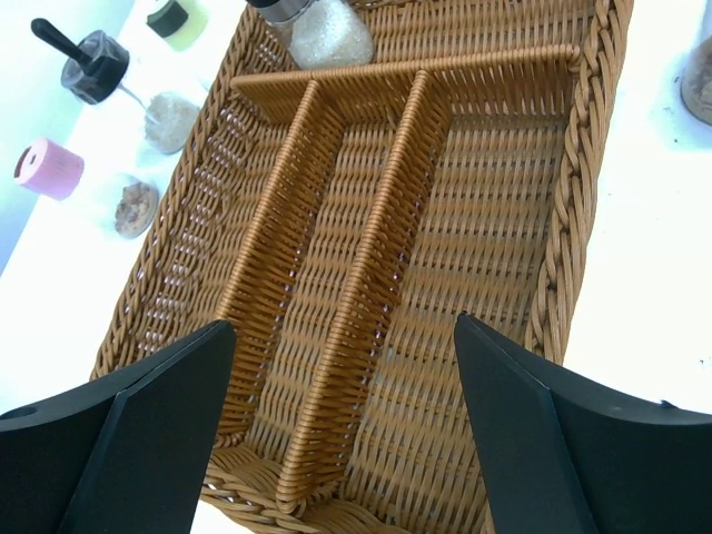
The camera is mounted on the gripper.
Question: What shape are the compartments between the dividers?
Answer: They're long and rectangular.

Question: left/right distance from the fingertips to the black-capped at (169, 20)
(Unit: inches) No need to be exact. Digits only. Count right as positive.
Answer: -6

Question: What distance lies between the pink-capped bottle at (49, 169) and the tips of the gripper, in inches? No need to be exact. Digits only.
Answer: 14

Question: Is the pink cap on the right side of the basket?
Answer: No, the pink cap is to the left of the basket.

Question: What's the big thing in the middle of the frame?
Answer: It's a brown woven basket with dividers.

Question: In the approach direction, what's the distance between the fingertips and the black-capped at (169, 20), in inches? No need to be exact. Digits only.
Answer: 12

